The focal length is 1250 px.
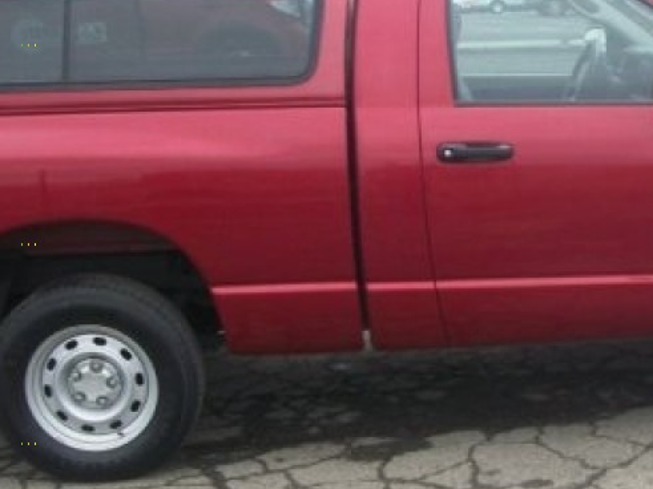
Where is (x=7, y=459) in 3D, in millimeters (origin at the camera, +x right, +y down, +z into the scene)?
(-1265, 857, 5065)

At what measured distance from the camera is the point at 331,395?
18.2 feet

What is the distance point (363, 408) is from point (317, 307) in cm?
90

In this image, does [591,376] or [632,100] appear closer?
[632,100]

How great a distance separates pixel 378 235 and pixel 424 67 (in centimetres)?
63

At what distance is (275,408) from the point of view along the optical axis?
17.9 ft

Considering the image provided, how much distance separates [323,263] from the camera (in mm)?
4562

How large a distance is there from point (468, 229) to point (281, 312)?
76 centimetres

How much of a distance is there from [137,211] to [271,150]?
524 mm

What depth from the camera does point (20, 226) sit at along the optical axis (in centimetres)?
455

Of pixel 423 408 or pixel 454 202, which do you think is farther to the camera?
pixel 423 408

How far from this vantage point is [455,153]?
4.44 metres

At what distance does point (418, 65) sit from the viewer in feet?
14.8

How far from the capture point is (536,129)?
14.6 ft

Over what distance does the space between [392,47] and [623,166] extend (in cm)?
94

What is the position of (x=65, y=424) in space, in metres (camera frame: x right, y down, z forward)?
(-0.97, 0.68, 4.74)

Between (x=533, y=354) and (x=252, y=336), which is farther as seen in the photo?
(x=533, y=354)

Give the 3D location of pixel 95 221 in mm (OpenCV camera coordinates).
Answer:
(-825, -82, 4565)

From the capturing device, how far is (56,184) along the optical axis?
4485 millimetres

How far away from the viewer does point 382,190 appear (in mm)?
4454

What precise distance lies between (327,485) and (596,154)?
1.55 m
